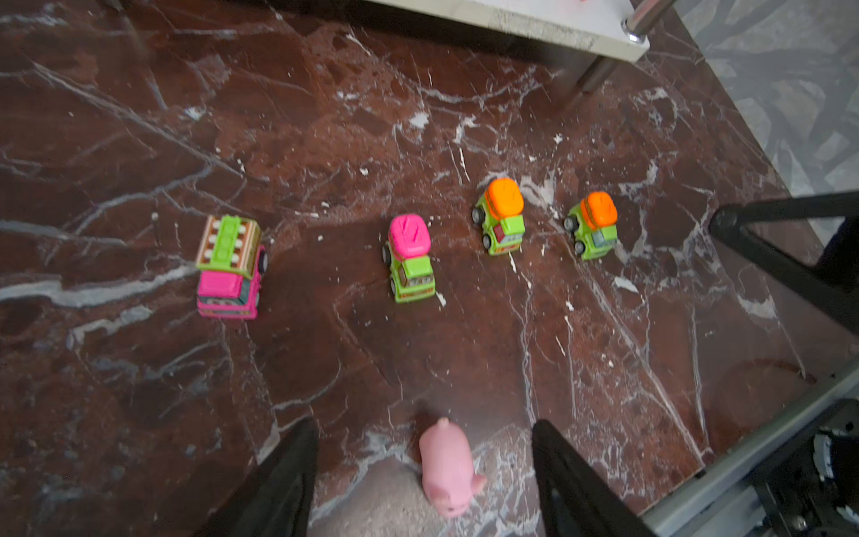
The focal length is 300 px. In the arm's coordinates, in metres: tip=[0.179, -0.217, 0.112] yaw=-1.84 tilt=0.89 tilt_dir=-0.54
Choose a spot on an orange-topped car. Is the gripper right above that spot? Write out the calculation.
Orange-topped car: pixel (496, 213)
Spot straight below the gripper: (371, 419)
Error right in the image ≈ 0.083 m
Error up in the image ≈ 0.136 m
Image right, in the arm's axes = (cos(yaw), sin(yaw)) = (cos(-1.84), sin(-1.84)) = (-0.266, -0.964)
Image up, in the arm's axes = (-sin(yaw), cos(yaw)) = (0.964, -0.266)
Move = error right × image right + error up × image up = 0.083 × (-0.266, -0.964) + 0.136 × (0.964, -0.266) = (0.109, -0.116) m
New position = tip + move = (0.179, -0.217) + (0.109, -0.116) = (0.288, -0.333) m
Distance to move = √(0.109² + (-0.116)²) = 0.159 m
Lined up (within 0.02 m)? 0.159 ≥ 0.02, so no
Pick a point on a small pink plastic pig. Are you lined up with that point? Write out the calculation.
Small pink plastic pig: pixel (451, 483)
Spot straight below the gripper: (371, 419)
Error right in the image ≈ 0.041 m
Error up in the image ≈ -0.030 m
Image right, in the arm's axes = (cos(yaw), sin(yaw)) = (cos(-1.84), sin(-1.84)) = (-0.266, -0.964)
Image up, in the arm's axes = (-sin(yaw), cos(yaw)) = (0.964, -0.266)
Move = error right × image right + error up × image up = 0.041 × (-0.266, -0.964) + (-0.030) × (0.964, -0.266) = (-0.040, -0.032) m
New position = tip + move = (0.179, -0.217) + (-0.040, -0.032) = (0.139, -0.249) m
Distance to move = √((-0.040)² + (-0.032)²) = 0.051 m
Lined up (within 0.02 m)? 0.051 ≥ 0.02, so no
